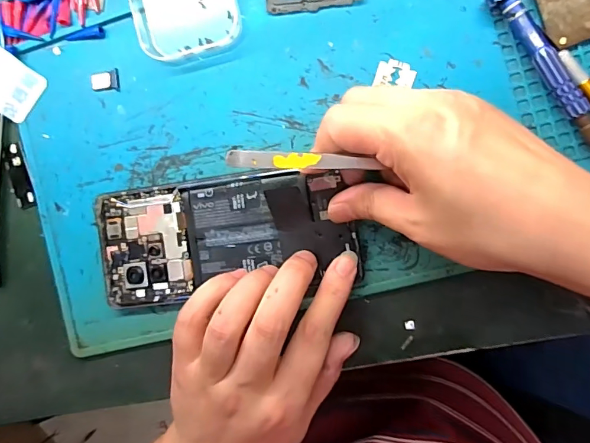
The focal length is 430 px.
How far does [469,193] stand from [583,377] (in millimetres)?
411

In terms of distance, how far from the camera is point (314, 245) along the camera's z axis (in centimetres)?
25.3

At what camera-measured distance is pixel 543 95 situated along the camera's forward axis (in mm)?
227

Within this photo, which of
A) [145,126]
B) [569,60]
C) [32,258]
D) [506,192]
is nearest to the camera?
[506,192]

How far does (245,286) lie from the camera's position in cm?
23.4

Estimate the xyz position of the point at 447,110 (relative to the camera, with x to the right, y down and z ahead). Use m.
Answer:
(0.064, -0.047, 0.173)

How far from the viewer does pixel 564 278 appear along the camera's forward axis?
169 mm

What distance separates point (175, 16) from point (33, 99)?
11.5cm

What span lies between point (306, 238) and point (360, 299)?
0.050 meters

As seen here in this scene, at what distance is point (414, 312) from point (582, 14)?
0.626 ft

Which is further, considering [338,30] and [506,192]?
[338,30]

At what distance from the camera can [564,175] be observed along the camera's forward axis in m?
0.169

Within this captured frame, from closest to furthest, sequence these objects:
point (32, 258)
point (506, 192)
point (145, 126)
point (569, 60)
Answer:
1. point (506, 192)
2. point (569, 60)
3. point (145, 126)
4. point (32, 258)

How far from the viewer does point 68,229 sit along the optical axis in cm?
29.8

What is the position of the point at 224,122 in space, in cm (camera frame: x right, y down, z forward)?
(-4.3, -6.3, 26.6)

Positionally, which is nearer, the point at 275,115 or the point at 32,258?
the point at 275,115

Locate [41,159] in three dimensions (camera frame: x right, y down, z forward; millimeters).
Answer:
(-170, -43, 296)

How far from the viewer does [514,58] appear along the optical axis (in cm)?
22.9

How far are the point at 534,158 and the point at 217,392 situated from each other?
192 millimetres

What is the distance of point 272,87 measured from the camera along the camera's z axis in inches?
10.23

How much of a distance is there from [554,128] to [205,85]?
209 mm

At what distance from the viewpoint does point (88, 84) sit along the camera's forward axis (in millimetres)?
284
